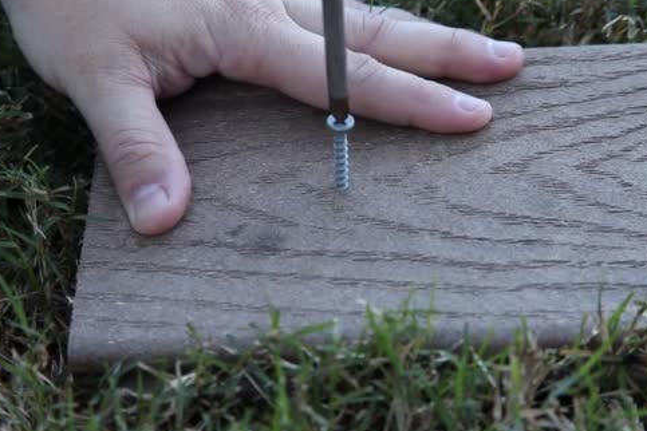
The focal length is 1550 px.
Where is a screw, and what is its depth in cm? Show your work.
Position in the image: (340, 149)
Edge pixels: (342, 190), (346, 115)
Span in the image = sqrt((346 - 342)^2 + (190 - 115)^2) = 75 px
Actual span: about 2.6 cm
Depth = focal length * actual span / span in the image = 1550 * 2.6 / 75 = 53.7 cm
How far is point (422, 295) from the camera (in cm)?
51.9
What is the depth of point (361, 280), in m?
0.525
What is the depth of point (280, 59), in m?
0.585
